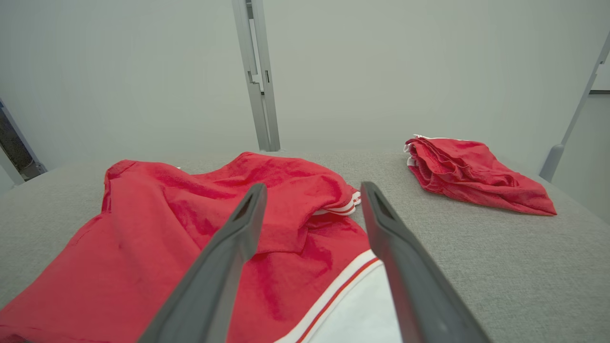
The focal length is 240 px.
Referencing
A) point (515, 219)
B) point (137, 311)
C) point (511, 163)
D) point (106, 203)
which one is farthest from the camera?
point (511, 163)

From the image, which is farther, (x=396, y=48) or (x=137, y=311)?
(x=396, y=48)

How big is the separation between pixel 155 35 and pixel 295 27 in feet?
1.375

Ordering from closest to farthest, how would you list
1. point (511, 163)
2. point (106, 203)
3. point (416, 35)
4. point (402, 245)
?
point (402, 245)
point (106, 203)
point (511, 163)
point (416, 35)

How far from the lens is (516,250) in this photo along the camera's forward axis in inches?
9.73

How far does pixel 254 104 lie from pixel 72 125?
714 mm

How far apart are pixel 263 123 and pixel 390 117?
41.3 cm

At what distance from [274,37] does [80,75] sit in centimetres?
67.4

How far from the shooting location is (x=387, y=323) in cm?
18.0

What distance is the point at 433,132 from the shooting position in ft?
2.494

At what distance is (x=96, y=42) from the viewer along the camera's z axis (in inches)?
27.70

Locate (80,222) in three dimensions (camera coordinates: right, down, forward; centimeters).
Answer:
(-31.9, 7.5, 32.5)

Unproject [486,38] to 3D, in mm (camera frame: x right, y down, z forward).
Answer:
(502, -362, 627)

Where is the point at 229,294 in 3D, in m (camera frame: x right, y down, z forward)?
(-0.022, 0.037, 0.070)

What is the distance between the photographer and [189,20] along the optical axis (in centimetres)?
66.0

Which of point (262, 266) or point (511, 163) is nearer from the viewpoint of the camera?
point (262, 266)

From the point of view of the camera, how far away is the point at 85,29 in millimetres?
687

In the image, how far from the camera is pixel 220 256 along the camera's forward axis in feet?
0.237

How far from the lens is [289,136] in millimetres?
808

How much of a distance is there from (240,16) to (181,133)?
1.430ft

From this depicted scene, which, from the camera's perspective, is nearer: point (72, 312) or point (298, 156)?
point (72, 312)

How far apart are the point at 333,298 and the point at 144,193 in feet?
0.927

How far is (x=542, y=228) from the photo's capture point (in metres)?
0.272
